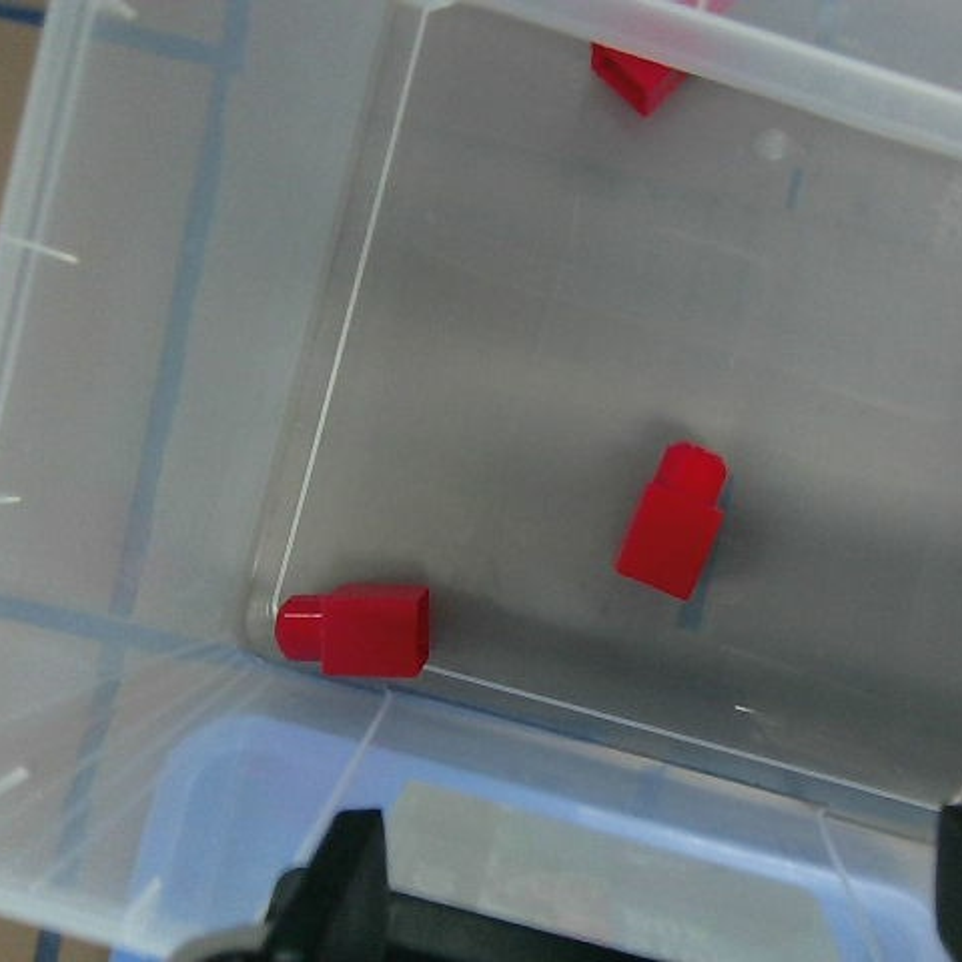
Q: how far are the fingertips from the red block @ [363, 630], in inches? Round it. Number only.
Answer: 9
